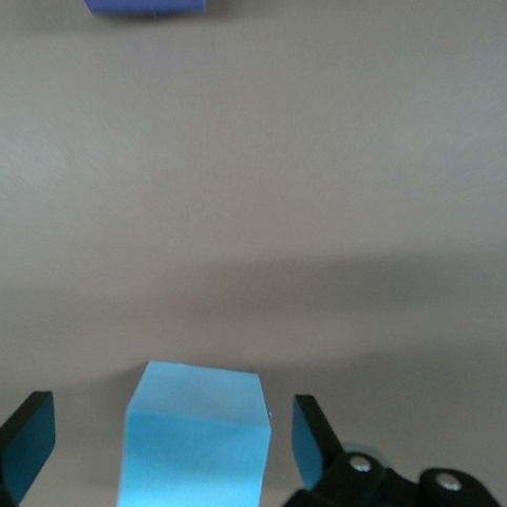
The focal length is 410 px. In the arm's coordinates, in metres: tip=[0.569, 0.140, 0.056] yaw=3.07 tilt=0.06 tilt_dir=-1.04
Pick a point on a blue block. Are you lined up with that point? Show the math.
Blue block: pixel (196, 433)
Going straight down, the gripper lands at: (178, 400)
Gap right in the image ~ 0.009 m
Gap up in the image ~ -0.009 m
Image right, in the arm's axes = (cos(yaw), sin(yaw)) = (cos(3.07), sin(3.07)) = (-0.997, 0.072)
Image up, in the arm's axes = (-sin(yaw), cos(yaw)) = (-0.072, -0.997)
Move = gap right * image right + gap up * image up = 0.009 * (-0.997, 0.072) + (-0.009) * (-0.072, -0.997) = (-0.008, 0.010) m
New position = tip + move = (0.569, 0.140) + (-0.008, 0.010) = (0.561, 0.150) m
Length of the move = sqrt((-0.008)**2 + 0.010**2) = 0.013 m
Lined up (within 0.02 m)? 0.013 < 0.02, so yes
